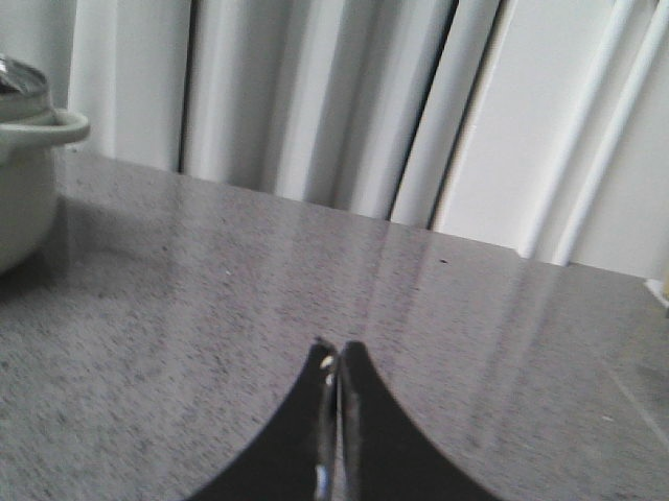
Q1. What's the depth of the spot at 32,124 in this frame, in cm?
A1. Approximately 33.6 cm.

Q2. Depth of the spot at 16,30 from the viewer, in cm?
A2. The camera is 63.7 cm from the spot at 16,30.

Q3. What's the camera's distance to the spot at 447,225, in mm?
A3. Approximately 729 mm.

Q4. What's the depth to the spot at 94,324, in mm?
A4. Depth: 351 mm.

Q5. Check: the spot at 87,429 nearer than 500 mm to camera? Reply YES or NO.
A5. YES

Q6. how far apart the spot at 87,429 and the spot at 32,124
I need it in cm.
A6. My estimate is 19.8 cm.

